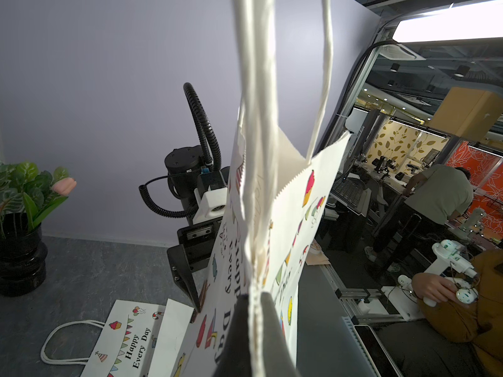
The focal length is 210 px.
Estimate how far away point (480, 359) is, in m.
0.761
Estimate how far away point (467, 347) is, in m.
0.807
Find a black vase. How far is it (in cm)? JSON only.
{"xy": [18, 252], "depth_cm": 49.5}
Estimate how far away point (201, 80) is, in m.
0.633
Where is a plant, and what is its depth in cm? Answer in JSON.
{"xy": [8, 189], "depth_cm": 45.8}
